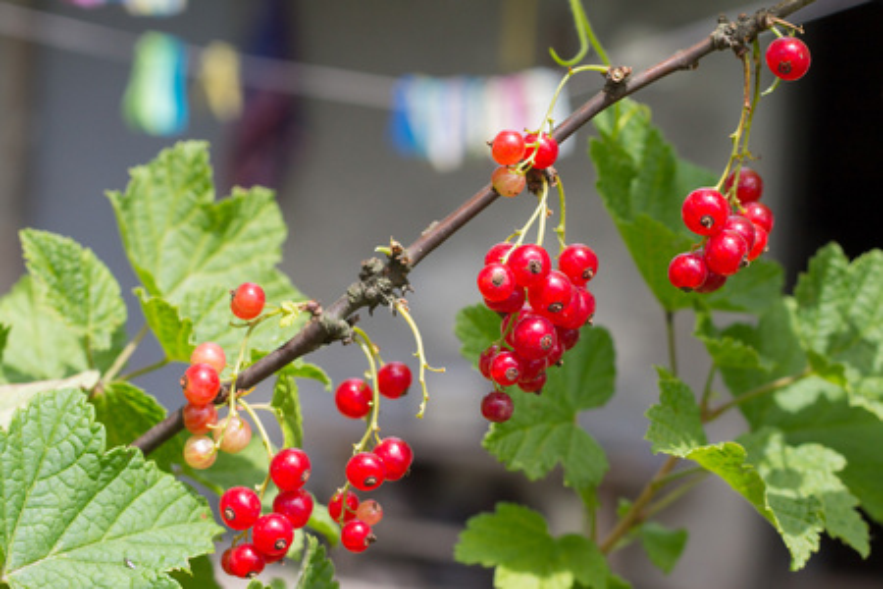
Question: Work out which of the cluster of red currants @ (369, 462) and point (842, 307) is closer to the camera.
Answer: The cluster of red currants @ (369, 462).

Question: What's the depth of the green leaf @ (558, 417) in this frame?
Answer: ~367 millimeters.

Question: So how far is the cluster of red currants @ (369, 462) from point (599, 350)?
Answer: ~105 millimeters.

Question: How much distance separates the camera from point (599, 350)?
Answer: ~375 millimeters.

